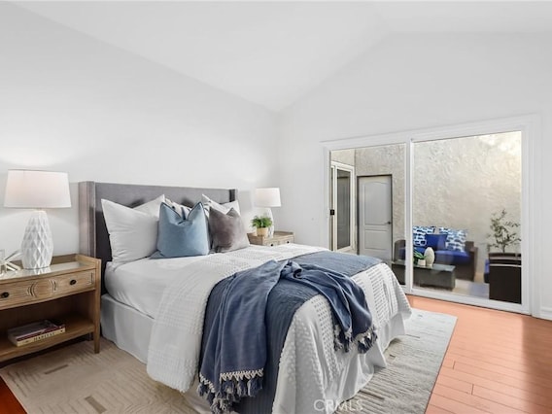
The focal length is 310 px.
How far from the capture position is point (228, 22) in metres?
3.12

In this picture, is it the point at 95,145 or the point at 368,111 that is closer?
the point at 95,145

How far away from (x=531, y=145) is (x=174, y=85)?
12.9 feet

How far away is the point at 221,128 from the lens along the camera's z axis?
421 centimetres

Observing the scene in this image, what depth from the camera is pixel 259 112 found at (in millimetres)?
4864

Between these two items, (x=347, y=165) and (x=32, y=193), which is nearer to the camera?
(x=32, y=193)

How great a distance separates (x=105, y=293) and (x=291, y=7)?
3300 mm

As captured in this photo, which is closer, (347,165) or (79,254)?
(79,254)

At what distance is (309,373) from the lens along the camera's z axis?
146 centimetres

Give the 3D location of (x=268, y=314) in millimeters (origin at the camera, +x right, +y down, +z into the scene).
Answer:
(-38, 549, 1588)

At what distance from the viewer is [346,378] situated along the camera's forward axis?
1.90m

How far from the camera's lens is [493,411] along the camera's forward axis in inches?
70.8

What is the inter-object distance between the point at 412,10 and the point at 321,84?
5.19 ft

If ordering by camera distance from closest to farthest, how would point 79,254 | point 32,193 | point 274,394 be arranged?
point 274,394, point 32,193, point 79,254

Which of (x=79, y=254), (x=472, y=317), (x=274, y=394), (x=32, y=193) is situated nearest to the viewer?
(x=274, y=394)

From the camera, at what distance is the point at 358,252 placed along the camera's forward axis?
4.75 metres

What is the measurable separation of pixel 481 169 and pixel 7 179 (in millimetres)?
4608

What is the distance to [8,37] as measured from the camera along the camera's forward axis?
2356mm

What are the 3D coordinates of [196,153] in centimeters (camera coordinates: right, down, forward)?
(-99, -67, 387)

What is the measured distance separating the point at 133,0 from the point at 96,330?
9.01 feet

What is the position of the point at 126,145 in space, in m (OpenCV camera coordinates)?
(-1.52, -0.63, 3.14)

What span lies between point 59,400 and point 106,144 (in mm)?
2119

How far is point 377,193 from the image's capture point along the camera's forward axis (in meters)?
4.45
